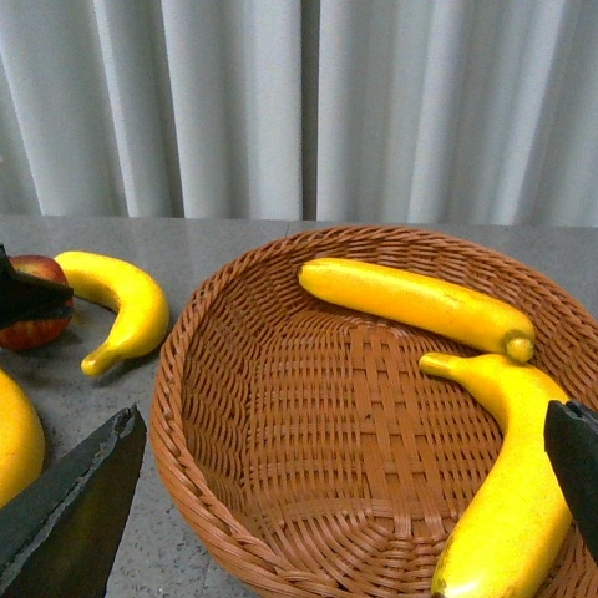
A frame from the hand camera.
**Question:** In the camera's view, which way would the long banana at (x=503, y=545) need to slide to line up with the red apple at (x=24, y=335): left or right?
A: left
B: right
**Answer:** A

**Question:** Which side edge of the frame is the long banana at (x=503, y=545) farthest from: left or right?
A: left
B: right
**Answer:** A

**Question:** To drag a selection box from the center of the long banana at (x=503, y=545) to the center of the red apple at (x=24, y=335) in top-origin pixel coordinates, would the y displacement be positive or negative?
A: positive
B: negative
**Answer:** B

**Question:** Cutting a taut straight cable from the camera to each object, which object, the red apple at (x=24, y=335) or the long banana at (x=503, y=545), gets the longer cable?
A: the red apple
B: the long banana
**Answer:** A

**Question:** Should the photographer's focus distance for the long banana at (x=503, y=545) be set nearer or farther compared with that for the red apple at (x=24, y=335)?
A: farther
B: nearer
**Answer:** B

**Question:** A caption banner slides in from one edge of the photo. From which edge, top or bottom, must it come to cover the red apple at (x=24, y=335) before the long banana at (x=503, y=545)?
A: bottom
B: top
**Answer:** B

